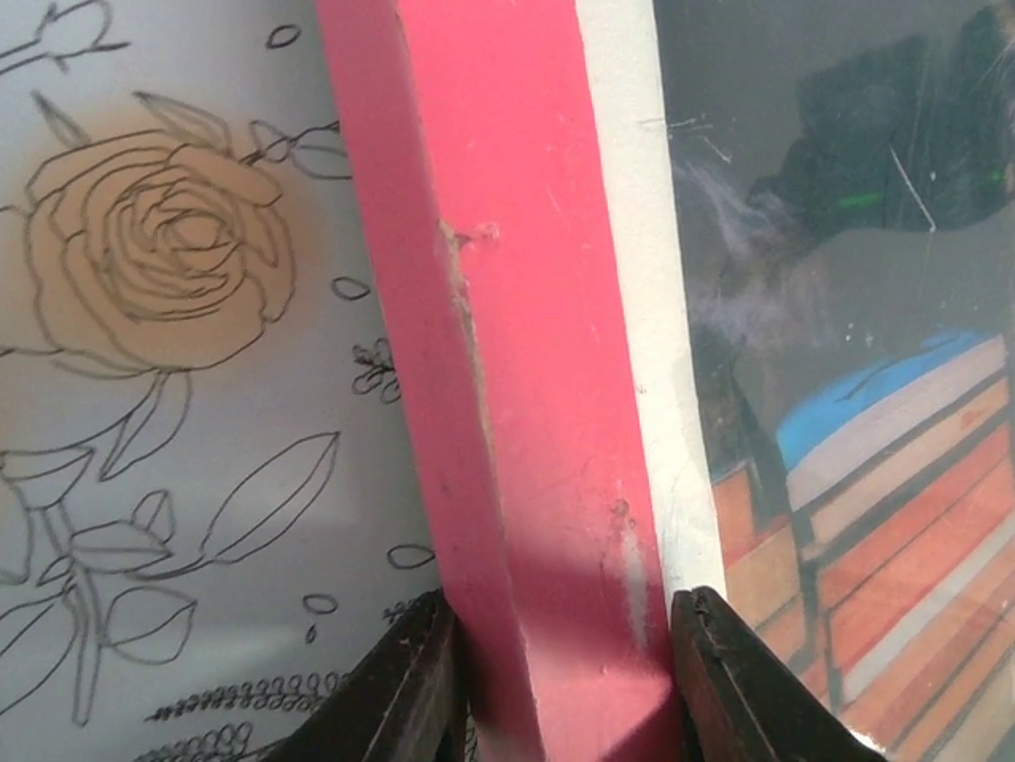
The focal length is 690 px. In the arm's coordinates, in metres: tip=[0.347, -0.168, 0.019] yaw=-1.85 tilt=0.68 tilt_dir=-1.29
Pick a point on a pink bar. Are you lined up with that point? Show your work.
Pink bar: pixel (513, 317)
Spot straight below the gripper: (566, 627)
Error right in the image ~ -0.014 m
Error up in the image ~ 0.043 m
Image right, in the arm's axes = (cos(yaw), sin(yaw)) = (cos(-1.85), sin(-1.85)) = (-0.276, -0.961)
Image up, in the arm's axes = (-sin(yaw), cos(yaw)) = (0.961, -0.276)
Move = error right * image right + error up * image up = -0.014 * (-0.276, -0.961) + 0.043 * (0.961, -0.276) = (0.045, 0.002) m
New position = tip + move = (0.347, -0.168) + (0.045, 0.002) = (0.392, -0.166) m
Distance to move = sqrt(0.045**2 + 0.002**2) = 0.045 m
Lined up (within 0.02 m)? 0.045 >= 0.02, so no
